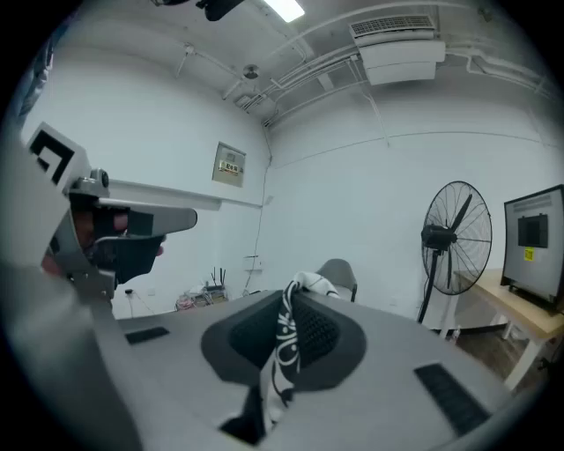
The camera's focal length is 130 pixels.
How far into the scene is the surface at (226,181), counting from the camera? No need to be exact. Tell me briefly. From the lens, the surface at (226,181) is about 175cm away.
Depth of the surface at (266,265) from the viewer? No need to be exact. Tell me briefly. The distance between the lens and the surface at (266,265) is 223cm.
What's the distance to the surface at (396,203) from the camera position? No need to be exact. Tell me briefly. Along the camera's viewing axis, the surface at (396,203) is 118cm out.
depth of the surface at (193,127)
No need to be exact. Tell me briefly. The depth of the surface at (193,127) is 132cm.
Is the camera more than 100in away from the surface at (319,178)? no
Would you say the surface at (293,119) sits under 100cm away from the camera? no
